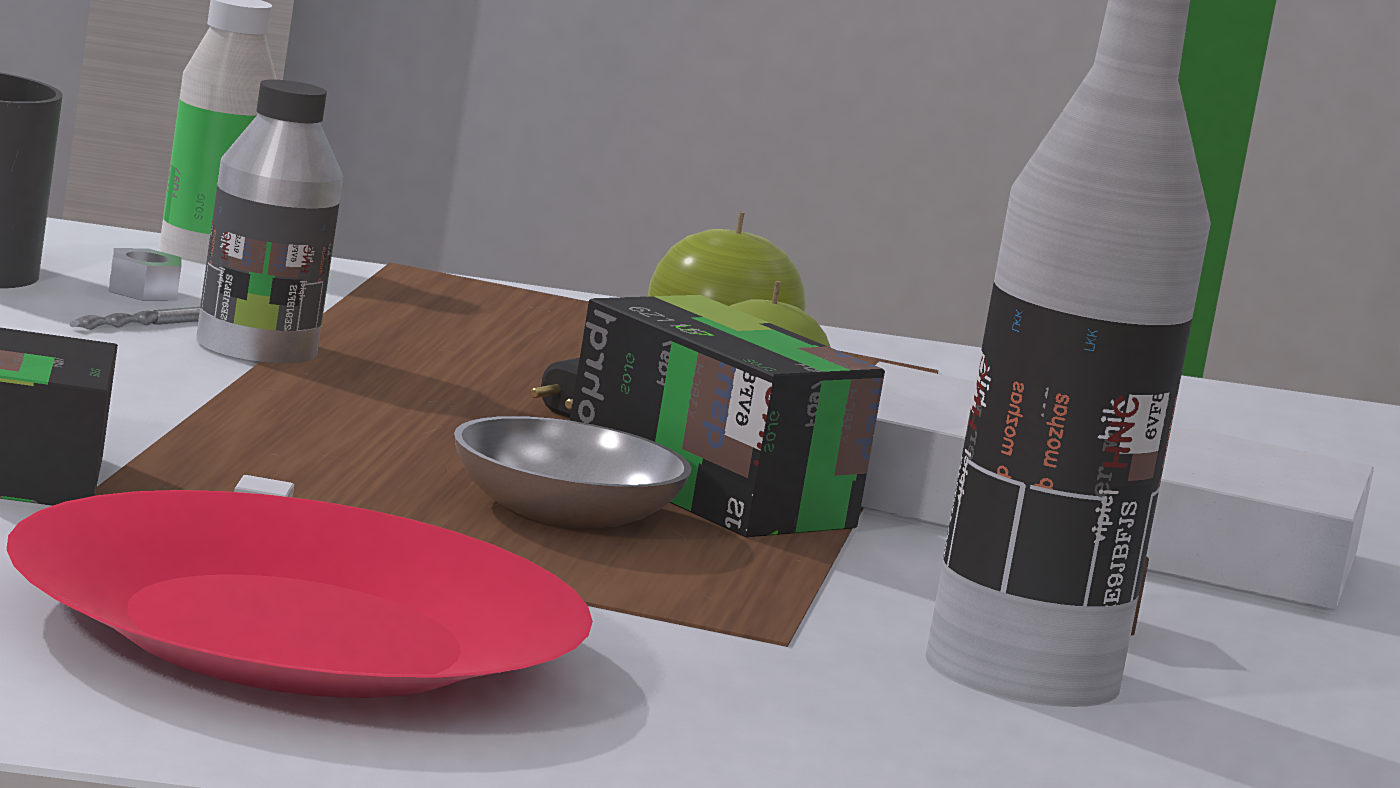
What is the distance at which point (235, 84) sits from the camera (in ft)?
6.937

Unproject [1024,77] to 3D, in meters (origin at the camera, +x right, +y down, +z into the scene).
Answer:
(0.363, -0.355, 4.889)

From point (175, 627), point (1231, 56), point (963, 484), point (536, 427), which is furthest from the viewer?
point (1231, 56)

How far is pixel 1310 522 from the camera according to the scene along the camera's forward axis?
1836 mm

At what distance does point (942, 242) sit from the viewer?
4957mm

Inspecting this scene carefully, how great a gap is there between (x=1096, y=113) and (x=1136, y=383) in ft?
0.332

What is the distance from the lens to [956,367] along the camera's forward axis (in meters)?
2.183

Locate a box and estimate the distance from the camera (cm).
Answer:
(734, 409), 180.3 cm

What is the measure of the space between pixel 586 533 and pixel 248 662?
1.044ft

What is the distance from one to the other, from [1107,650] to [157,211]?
9.866 ft

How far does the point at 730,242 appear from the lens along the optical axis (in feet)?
6.719

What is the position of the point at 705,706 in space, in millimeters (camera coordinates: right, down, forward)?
(2, 113, 1577)

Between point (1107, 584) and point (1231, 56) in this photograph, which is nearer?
point (1107, 584)

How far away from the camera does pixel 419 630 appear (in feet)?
5.236

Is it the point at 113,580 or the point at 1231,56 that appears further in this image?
the point at 1231,56

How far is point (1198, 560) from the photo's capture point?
185.0 centimetres

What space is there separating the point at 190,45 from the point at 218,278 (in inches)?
102.31

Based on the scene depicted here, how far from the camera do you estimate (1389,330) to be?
477.7cm
